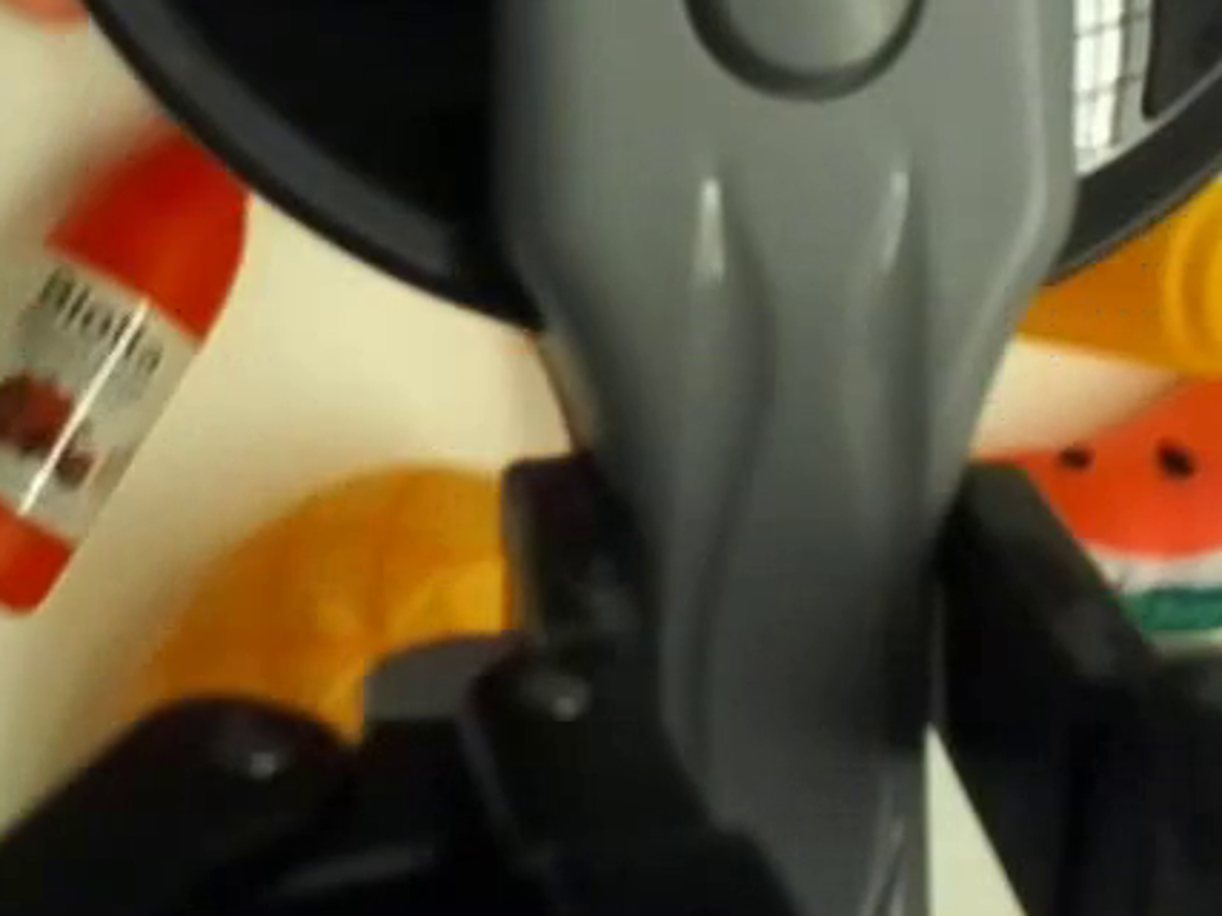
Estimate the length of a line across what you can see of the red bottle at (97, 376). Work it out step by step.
Physical span ≈ 2.8 cm
Edge pixels: (12, 322), (157, 414)
Apparent span = sqrt((157 - 12)^2 + (414 - 322)^2) = 172 px
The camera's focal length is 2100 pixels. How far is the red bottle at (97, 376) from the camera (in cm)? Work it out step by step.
Distance = focal length * physical span / apparent span = 2100 * 2.8 / 172 = 34.2 cm
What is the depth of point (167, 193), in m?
0.343
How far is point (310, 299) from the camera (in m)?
0.388
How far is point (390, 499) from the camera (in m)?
0.366
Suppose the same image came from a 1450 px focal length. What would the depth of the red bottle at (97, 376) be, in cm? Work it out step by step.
Distance = focal length * physical span / apparent span = 1450 * 2.8 / 172 = 23.6 cm
